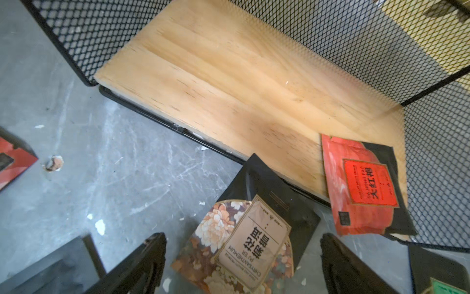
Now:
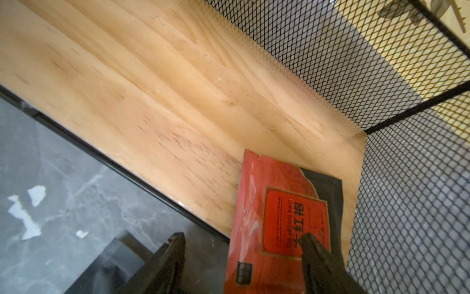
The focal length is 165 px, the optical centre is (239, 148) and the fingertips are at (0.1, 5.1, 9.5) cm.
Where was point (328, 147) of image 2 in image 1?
[375, 122]
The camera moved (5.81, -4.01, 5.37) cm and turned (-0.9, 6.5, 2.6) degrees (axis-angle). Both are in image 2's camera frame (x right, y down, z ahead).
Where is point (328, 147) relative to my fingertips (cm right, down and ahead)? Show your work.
Same point in image 1: (375, 122)
Lens distortion: small
With the camera's turn undone = (375, 122) rotated by (0.9, -6.5, -2.6) degrees = (345, 116)
Disparity in y = 116 - 147 = -31 px
Pixels from centre = 116 - 148 = -32 px
Depth = (focal length * move down - pixels from centre * move ahead) / disparity = (165 * (-4.01) - (-32) * 5.37) / (-31) = (-661.65 - (-171.84)) / (-31) = -489.81 / (-31) = 15.8 cm
Right of the camera = (x - centre x) * depth / focal length = (328 - 239) * 15.8 / 165 = 8.5 cm
Down from the camera = (y - centre y) * depth / focal length = (147 - 148) * 15.8 / 165 = -0.1 cm
Offset = (right, down, depth) - fingertips = (8.5, -0.1, 15.8) - (0.1, 5.1, 9.5) = (8.4, -5.2, 6.3) cm
Would closing now pinch that exact spot? no
